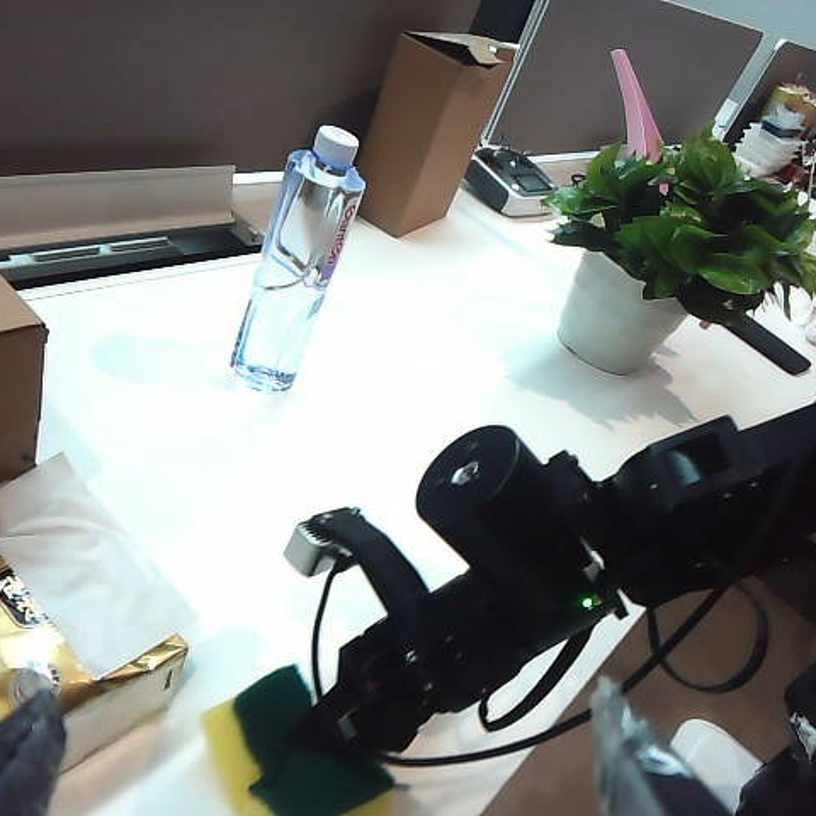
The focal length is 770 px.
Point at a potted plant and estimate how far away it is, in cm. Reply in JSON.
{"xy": [662, 240], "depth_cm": 80.4}
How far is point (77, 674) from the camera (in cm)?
37.3
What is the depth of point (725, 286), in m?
0.79
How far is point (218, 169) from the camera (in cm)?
89.2
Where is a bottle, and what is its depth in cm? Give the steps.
Position in the image: (296, 259)
Endpoints: (262, 388), (339, 129)
Size in pixels = √((339 - 262)² + (388 - 129)²) = 270 px
Real size ≈ 23.4 cm
Distance = focal length × real size / size in pixels = 770 × 23.4 / 270 = 66.7 cm
